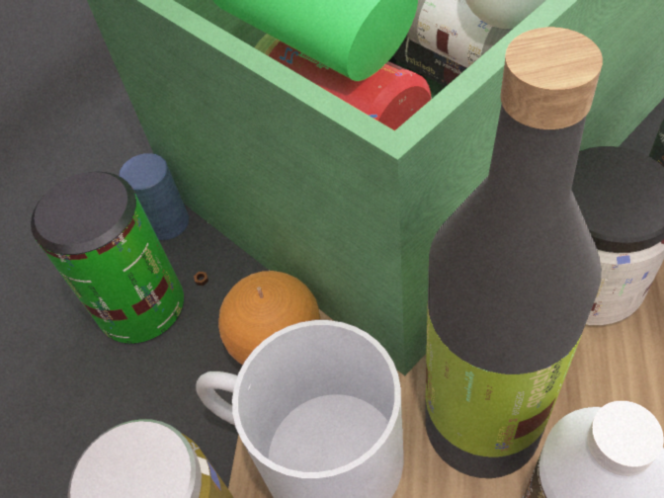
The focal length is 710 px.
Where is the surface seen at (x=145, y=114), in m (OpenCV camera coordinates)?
(-0.135, -0.098, 0.521)

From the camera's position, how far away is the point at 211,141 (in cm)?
46.3

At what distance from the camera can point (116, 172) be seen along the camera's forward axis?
0.63 metres

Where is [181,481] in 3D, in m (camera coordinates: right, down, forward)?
(-0.071, 0.110, 0.341)

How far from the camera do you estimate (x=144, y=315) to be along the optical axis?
50.1 centimetres

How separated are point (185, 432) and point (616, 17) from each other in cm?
38.2

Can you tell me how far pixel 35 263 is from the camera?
0.58m

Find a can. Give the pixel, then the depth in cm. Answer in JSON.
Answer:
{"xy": [109, 255], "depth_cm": 44.3}

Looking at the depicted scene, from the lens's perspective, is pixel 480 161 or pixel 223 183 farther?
pixel 223 183

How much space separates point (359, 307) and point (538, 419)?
138 millimetres

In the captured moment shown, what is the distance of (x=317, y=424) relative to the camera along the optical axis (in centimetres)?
47.4

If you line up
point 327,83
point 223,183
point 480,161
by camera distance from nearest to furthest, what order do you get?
point 480,161, point 327,83, point 223,183

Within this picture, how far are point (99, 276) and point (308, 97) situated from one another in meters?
0.20

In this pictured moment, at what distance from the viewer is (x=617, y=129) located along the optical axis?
1.845 ft

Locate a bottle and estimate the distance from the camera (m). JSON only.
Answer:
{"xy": [603, 456], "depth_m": 0.309}

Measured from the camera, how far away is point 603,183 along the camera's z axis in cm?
44.5

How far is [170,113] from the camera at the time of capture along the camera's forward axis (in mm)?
483

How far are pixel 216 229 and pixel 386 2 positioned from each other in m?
0.25

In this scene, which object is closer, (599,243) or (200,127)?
(599,243)
